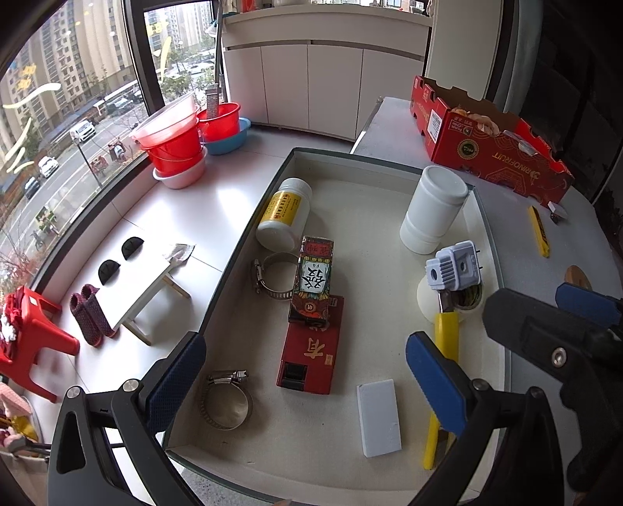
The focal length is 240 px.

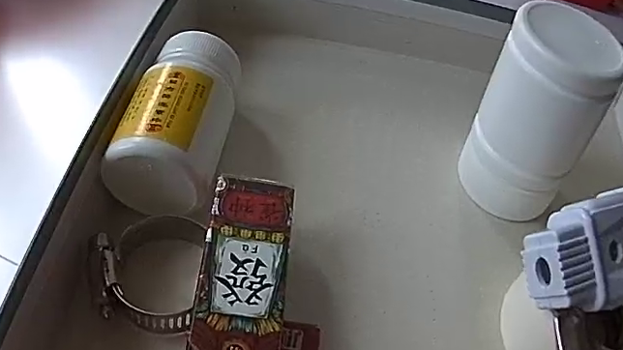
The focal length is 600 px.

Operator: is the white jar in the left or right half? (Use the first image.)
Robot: Right
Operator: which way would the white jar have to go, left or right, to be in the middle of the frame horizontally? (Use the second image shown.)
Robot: Left
